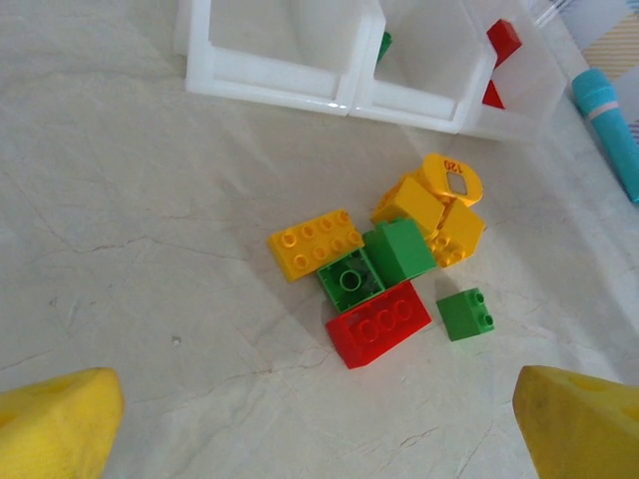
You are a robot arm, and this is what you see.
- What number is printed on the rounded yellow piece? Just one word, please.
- 120
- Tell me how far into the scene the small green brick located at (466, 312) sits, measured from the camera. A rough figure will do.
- 276 mm
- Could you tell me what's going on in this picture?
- A gripper with yellow fingers is held above a pale surface where colourful toy bricks lie in a loose pile near some white plastic bins.
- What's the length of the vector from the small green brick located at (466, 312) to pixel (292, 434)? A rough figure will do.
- 147 mm
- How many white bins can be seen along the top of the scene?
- There are three white bins.
